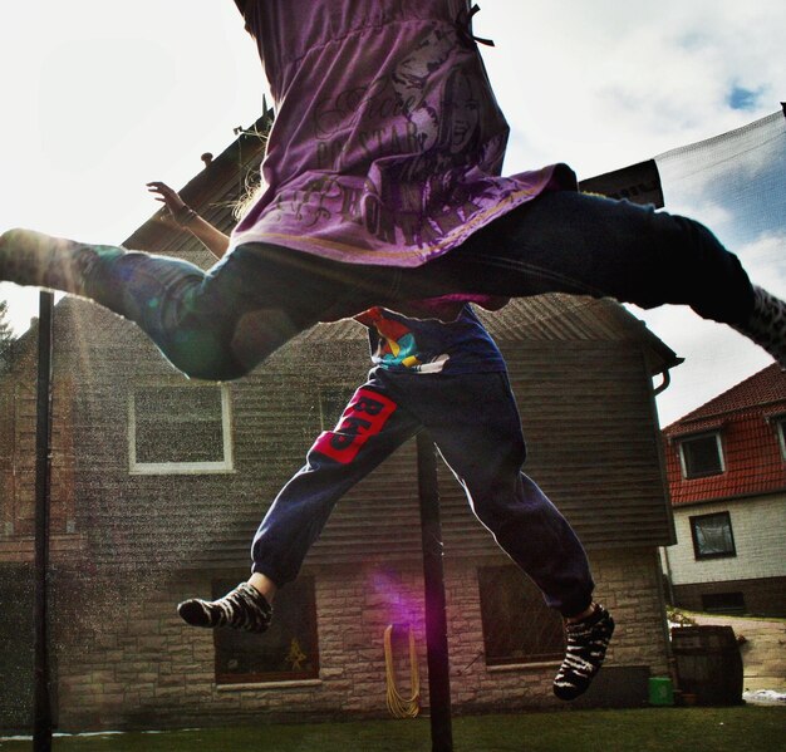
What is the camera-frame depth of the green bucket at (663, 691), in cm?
845.3
